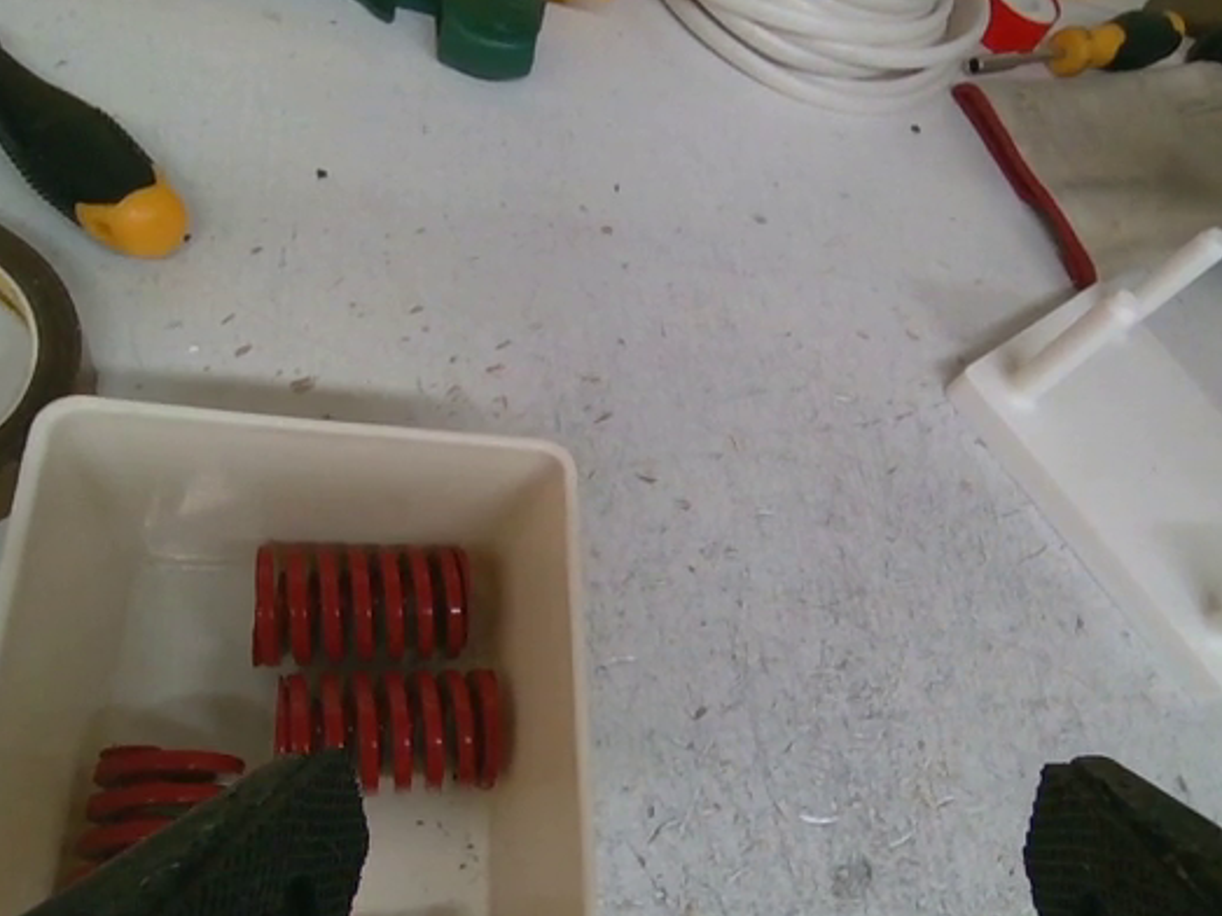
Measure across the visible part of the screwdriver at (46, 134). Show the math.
Real size ≈ 2.6 cm
Endpoints: (17, 164), (81, 100)
Size in pixels = √((81 - 17)² + (164 - 100)²) = 91 px
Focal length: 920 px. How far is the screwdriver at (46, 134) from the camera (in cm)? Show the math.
Depth = focal length × real size / size in pixels = 920 × 2.6 / 91 = 26.3 cm
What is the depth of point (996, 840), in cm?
29.4
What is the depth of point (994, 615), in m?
0.333
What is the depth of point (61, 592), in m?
0.184
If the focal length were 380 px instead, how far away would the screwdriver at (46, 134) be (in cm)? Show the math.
Depth = focal length × real size / size in pixels = 380 × 2.6 / 91 = 10.9 cm
